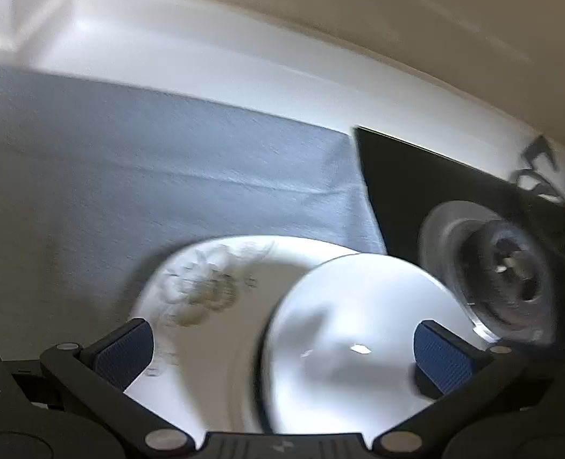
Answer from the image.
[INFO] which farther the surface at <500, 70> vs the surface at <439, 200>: The surface at <500, 70>
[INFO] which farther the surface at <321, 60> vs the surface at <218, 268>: The surface at <321, 60>
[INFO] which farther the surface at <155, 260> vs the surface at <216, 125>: The surface at <216, 125>
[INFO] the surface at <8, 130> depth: 11.0 inches
